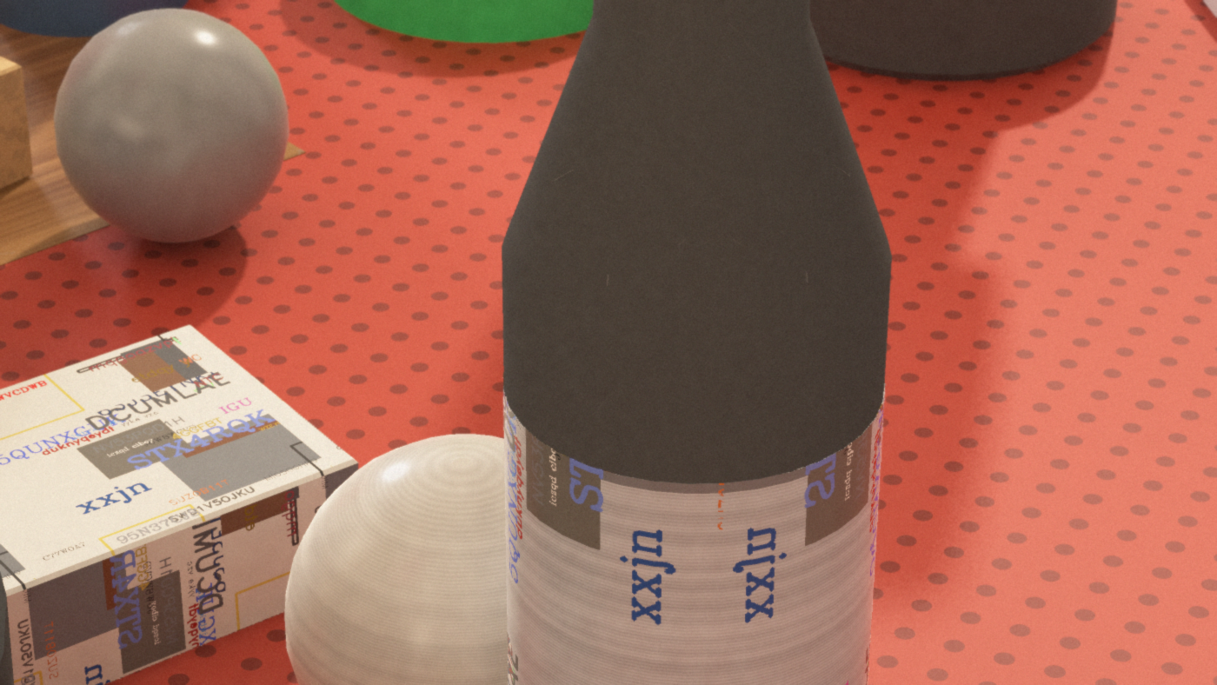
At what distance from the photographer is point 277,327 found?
725 millimetres

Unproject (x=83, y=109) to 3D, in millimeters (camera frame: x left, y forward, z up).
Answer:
(124, 729, 55)

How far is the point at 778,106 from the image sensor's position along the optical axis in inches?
17.48

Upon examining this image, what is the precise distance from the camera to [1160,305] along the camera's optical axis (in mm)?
735

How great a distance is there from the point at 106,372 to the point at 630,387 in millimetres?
224

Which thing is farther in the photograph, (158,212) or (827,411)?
(158,212)

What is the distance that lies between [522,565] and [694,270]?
0.067 metres

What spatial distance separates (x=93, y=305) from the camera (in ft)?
2.406

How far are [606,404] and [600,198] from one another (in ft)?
0.102

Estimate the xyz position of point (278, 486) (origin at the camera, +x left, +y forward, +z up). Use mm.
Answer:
(66, 612, -29)

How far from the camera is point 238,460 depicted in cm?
62.0

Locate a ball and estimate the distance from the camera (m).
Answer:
(171, 125), 0.723 m

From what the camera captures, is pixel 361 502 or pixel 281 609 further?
pixel 281 609

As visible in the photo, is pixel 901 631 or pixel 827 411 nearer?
pixel 827 411

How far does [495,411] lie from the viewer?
693mm

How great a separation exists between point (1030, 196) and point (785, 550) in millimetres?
331

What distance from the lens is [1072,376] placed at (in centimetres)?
70.7

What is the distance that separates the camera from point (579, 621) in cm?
47.9
